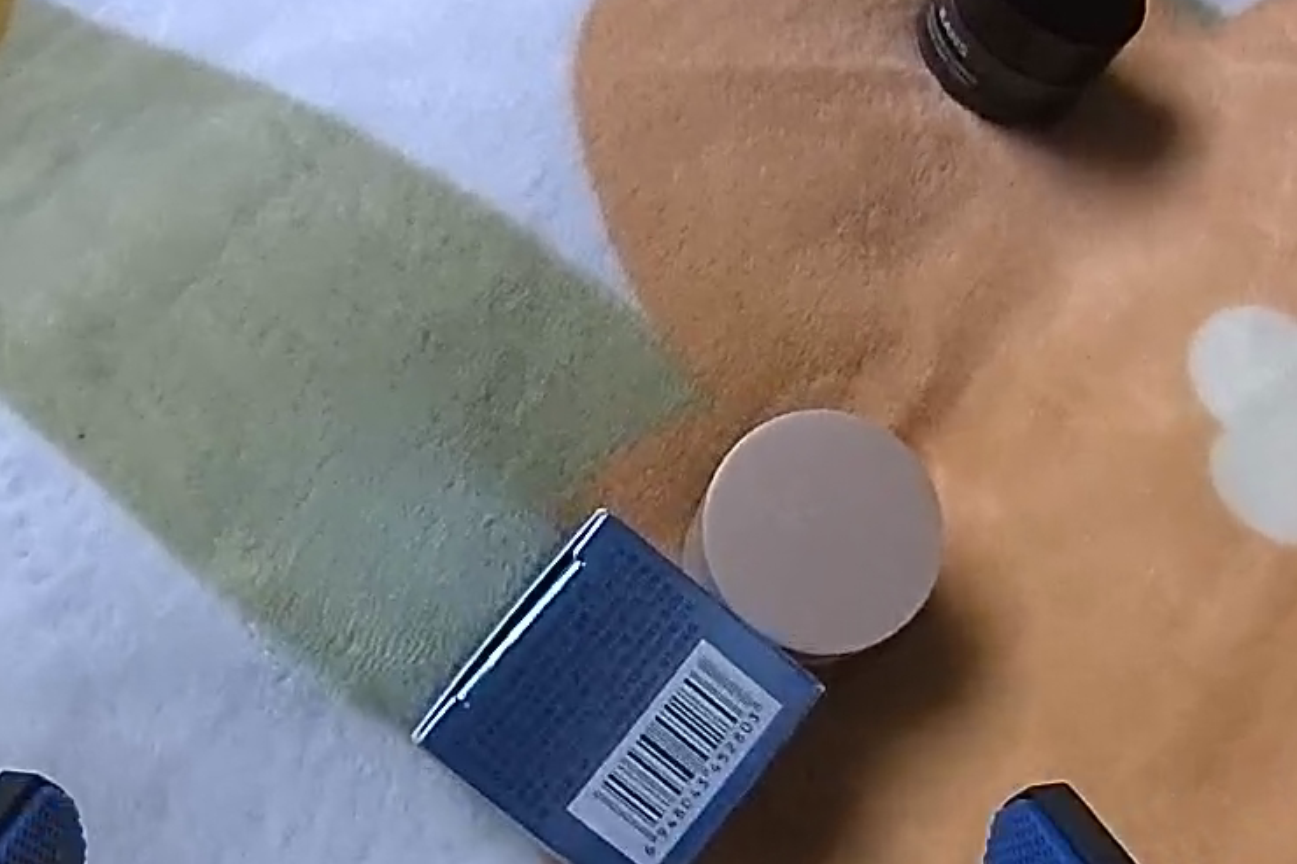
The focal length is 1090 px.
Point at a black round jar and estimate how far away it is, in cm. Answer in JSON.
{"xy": [1038, 7], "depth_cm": 16.1}
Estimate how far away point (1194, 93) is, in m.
0.175
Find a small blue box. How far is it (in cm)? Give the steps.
Location: (621, 717)
Edges: (523, 832), (716, 593)
Apparent size = sqrt((716 - 523)^2 + (832 - 593)^2) = 307 px
Real size ≈ 3.7 cm
Distance = focal length * real size / apparent size = 1090 * 3.7 / 307 = 13.1 cm
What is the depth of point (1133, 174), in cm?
17.1
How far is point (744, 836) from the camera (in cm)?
14.4
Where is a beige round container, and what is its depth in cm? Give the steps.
Location: (822, 533)
Edges: (728, 454), (921, 608)
Apparent size = sqrt((921 - 728)^2 + (608 - 454)^2) = 247 px
Real size ≈ 3.3 cm
Distance = focal length * real size / apparent size = 1090 * 3.3 / 247 = 14.6 cm
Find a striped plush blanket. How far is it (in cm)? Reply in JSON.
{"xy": [118, 533], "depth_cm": 16.0}
